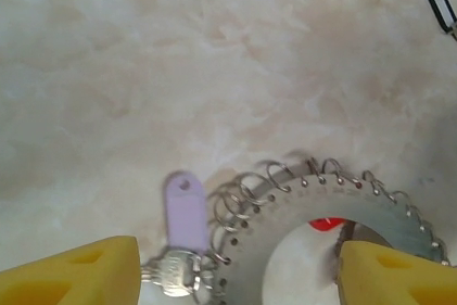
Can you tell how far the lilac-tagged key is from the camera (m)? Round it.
0.25 m or so.

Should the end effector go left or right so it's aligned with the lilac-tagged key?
Should be left.

